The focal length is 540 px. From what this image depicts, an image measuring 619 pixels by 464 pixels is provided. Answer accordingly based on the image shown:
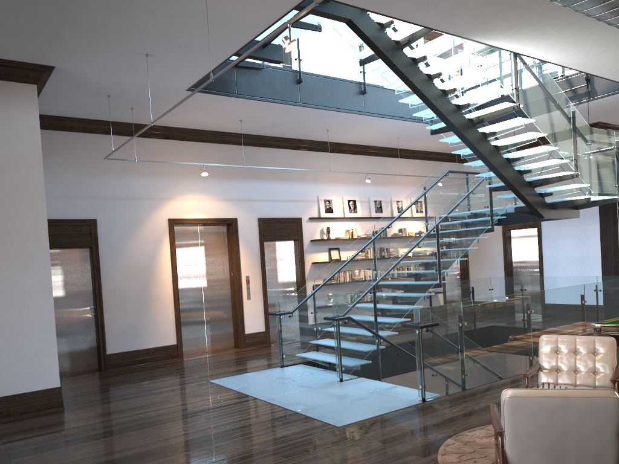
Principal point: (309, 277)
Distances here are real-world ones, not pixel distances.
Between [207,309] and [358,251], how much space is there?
3.41m

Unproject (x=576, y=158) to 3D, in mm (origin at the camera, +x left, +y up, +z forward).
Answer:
(-4139, 1845, 8296)

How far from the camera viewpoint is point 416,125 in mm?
11182

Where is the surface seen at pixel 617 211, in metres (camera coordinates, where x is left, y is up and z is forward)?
(-6.81, 1.47, 11.85)

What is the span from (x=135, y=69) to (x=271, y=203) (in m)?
4.80

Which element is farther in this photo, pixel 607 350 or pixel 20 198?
pixel 20 198

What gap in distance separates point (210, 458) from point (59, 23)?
4.73 meters

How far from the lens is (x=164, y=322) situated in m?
10.1

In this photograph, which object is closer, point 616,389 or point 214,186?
point 616,389

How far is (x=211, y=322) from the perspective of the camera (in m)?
11.0

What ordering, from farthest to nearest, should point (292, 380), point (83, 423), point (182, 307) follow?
point (182, 307), point (292, 380), point (83, 423)

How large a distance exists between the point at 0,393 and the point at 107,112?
479cm

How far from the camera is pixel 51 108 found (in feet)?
27.9

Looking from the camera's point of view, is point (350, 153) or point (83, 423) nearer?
point (83, 423)

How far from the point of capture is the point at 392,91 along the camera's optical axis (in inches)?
412

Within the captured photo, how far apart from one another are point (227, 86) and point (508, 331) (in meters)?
5.58

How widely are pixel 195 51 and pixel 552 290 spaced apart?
5919mm

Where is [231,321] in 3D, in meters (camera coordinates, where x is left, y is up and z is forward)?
(1.63, -0.92, 11.25)

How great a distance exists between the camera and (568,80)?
1038 cm

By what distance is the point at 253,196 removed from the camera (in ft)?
36.9

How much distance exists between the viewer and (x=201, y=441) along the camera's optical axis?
535 cm

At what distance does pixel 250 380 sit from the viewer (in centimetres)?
799

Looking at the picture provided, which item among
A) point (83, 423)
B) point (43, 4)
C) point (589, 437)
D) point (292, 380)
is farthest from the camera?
point (292, 380)
